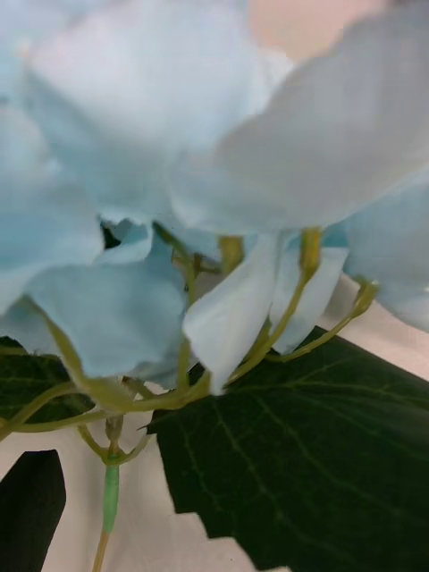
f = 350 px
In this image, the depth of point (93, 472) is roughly 12.1 cm.
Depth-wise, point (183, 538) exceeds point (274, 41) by 2.7 cm.
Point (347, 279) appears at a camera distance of 10.9 cm.
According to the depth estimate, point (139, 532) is 12.5 cm from the camera.
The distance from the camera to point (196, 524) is 12.4 cm.
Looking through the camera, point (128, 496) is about 12.2 cm away.
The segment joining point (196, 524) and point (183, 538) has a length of 0.8 cm.
